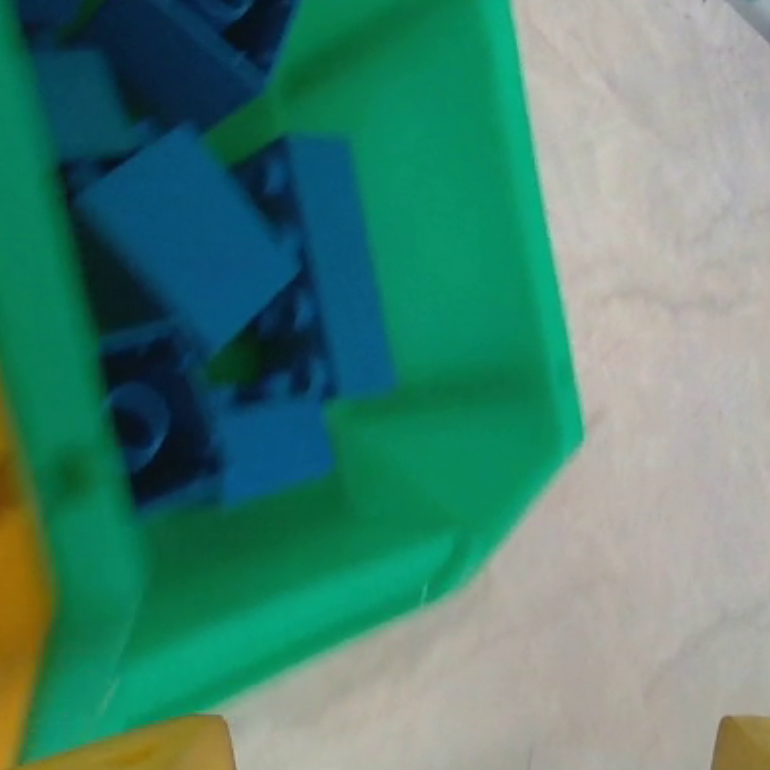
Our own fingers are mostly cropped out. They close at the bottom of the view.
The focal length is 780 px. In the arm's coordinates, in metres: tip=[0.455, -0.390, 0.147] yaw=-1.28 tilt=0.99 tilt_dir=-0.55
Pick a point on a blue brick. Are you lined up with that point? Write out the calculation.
Blue brick: pixel (169, 210)
Where the gripper would land if it went straight down: (161, 696)
Offset right in the image ~ -0.002 m
Offset up in the image ~ 0.095 m
Image right, in the arm's axes = (cos(yaw), sin(yaw)) = (cos(-1.28), sin(-1.28)) = (0.287, -0.958)
Image up, in the arm's axes = (-sin(yaw), cos(yaw)) = (0.958, 0.287)
Move = offset right * image right + offset up * image up = -0.002 * (0.287, -0.958) + 0.095 * (0.958, 0.287) = (0.090, 0.029) m
New position = tip + move = (0.455, -0.390) + (0.090, 0.029) = (0.545, -0.361) m
Distance to move = sqrt(0.090**2 + 0.029**2) = 0.095 m
Lined up (within 0.02 m)? 0.095 >= 0.02, so no
